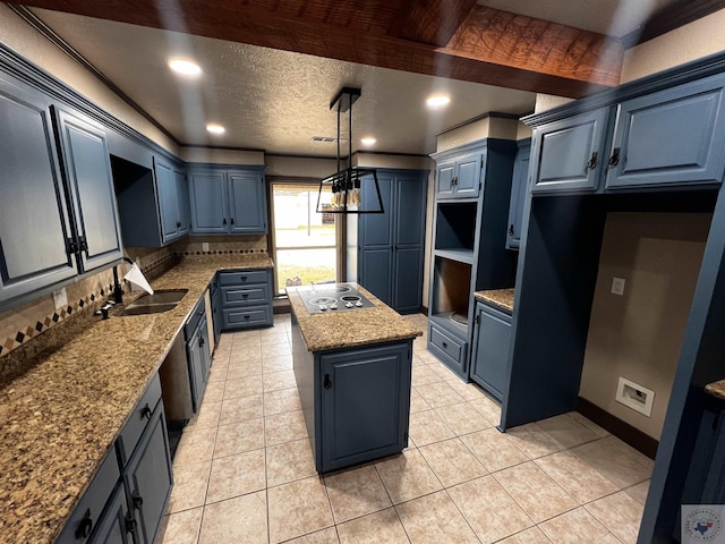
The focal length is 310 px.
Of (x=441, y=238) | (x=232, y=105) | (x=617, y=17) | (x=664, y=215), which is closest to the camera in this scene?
(x=617, y=17)

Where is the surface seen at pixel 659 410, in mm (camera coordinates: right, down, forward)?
(1967, 918, 2055)

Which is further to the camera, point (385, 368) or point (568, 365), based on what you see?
point (568, 365)

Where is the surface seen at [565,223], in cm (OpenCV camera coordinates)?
(143, -34, 219)

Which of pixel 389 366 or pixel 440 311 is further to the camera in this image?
pixel 440 311

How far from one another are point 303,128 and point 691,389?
129 inches

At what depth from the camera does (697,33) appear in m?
1.28

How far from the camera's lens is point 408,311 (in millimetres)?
4848

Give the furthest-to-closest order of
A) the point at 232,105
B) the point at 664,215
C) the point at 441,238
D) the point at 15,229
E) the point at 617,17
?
1. the point at 441,238
2. the point at 232,105
3. the point at 664,215
4. the point at 617,17
5. the point at 15,229

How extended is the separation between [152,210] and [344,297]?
1.84 metres

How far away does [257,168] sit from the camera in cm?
411

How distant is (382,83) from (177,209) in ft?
8.54

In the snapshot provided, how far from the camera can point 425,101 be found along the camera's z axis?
233 cm

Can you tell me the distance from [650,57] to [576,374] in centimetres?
216

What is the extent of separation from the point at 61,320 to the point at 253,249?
289cm

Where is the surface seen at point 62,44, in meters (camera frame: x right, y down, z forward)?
(-1.50, -1.14, 1.56)

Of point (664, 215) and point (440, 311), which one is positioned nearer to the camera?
point (664, 215)

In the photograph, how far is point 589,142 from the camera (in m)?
1.67

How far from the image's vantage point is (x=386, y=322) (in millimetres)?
2039

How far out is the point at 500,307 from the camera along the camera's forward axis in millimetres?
2514

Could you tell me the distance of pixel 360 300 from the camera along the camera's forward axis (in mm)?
2459

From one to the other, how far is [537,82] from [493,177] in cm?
127

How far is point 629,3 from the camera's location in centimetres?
126
